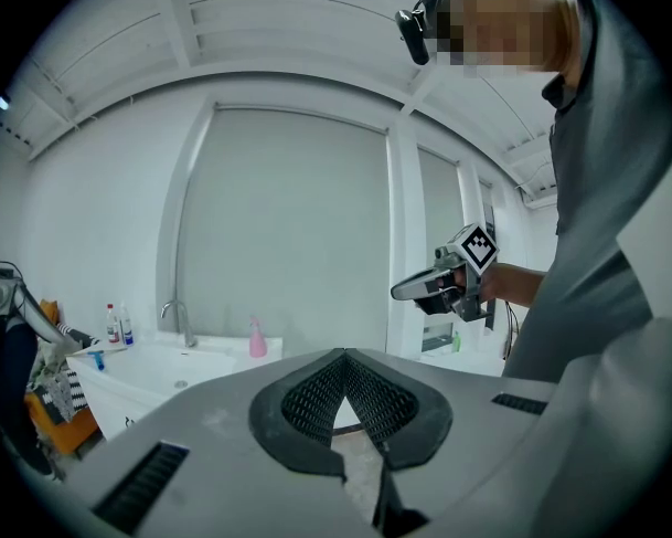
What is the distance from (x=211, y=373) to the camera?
1.798 ft

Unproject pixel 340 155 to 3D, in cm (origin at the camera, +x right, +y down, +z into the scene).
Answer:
(3.1, -91.0, 118.2)

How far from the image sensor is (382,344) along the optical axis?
4.066ft

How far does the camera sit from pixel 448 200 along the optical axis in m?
1.467

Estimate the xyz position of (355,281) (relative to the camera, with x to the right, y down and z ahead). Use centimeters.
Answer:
(14.3, 8.8, 118.8)

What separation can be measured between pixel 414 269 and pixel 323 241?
2.202ft

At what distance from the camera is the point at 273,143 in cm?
104.7

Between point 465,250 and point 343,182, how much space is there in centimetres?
114.7

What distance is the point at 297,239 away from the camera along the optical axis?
1088 millimetres

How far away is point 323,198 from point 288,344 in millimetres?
1046

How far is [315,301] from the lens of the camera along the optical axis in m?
1.109

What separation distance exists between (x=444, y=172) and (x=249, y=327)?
2.303 meters

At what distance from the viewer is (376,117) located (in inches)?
45.32

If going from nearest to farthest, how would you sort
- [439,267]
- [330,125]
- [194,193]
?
1. [439,267]
2. [194,193]
3. [330,125]

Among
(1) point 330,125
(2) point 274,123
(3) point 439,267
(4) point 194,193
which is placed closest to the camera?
(3) point 439,267

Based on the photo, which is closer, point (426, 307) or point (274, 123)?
point (426, 307)

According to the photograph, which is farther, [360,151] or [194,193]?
[360,151]

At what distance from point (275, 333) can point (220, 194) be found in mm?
1007

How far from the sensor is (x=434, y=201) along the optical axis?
4.610 ft

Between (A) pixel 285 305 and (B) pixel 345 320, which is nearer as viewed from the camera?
(A) pixel 285 305

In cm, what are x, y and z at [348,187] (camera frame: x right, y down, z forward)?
(9.0, -62.3, 119.1)

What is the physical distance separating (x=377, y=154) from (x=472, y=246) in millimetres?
1436

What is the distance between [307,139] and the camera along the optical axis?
3.657ft
